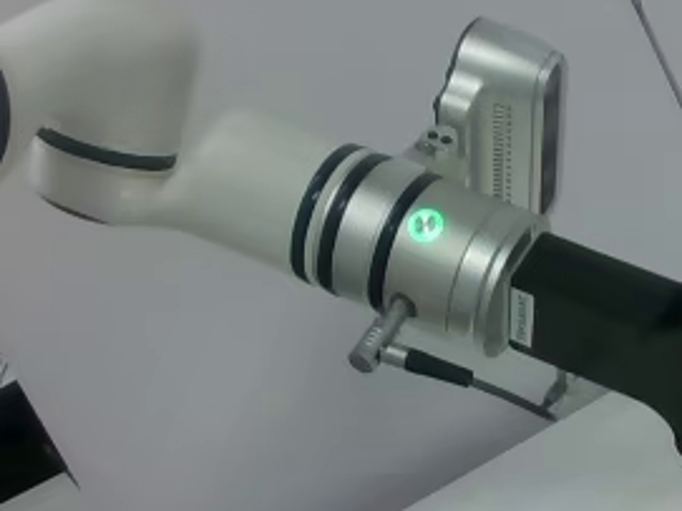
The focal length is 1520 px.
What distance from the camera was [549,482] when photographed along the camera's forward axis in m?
0.759

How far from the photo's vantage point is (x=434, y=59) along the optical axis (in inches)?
33.12

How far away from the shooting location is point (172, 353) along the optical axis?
0.837 meters

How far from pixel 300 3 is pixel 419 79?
76mm

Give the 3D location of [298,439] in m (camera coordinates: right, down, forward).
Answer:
(-0.024, 0.102, 0.850)

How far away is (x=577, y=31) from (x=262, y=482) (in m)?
0.307

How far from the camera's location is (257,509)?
849mm

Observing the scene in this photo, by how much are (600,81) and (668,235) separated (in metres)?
0.097

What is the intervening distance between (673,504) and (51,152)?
0.302 m

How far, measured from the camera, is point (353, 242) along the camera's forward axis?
0.548 metres

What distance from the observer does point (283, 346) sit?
0.845 m

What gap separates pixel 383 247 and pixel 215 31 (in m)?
0.314

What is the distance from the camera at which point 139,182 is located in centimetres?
58.5

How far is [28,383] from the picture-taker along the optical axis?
82.9 cm

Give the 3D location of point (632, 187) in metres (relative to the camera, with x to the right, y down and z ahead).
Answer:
(0.167, -0.039, 0.865)

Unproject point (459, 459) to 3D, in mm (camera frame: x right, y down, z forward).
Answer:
(67, 116, 860)

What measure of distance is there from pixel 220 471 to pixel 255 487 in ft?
0.070

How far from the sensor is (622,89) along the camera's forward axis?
2.819ft
